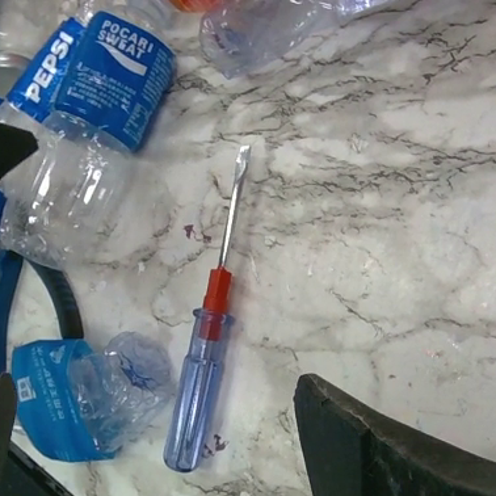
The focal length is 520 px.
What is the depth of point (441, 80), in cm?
24.5
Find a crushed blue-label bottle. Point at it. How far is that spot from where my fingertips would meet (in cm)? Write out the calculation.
Where the fingertips would meet: pixel (153, 386), depth ≈ 14.9 cm
Crushed blue-label bottle: pixel (118, 78), depth ≈ 33.0 cm
Ahead = object depth - fingertip depth = 33.0 - 14.9 = 18.1 cm
Right of the fingertips ≈ -2.9 cm
Down from the fingertips ≈ -17.5 cm
Straight-line distance = sqrt(ahead^2 + right^2 + down^2) = sqrt(18.1^2 + (-2.9)^2 + (-17.5)^2) = 25.3 cm
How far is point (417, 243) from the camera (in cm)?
24.4
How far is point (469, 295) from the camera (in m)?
0.23
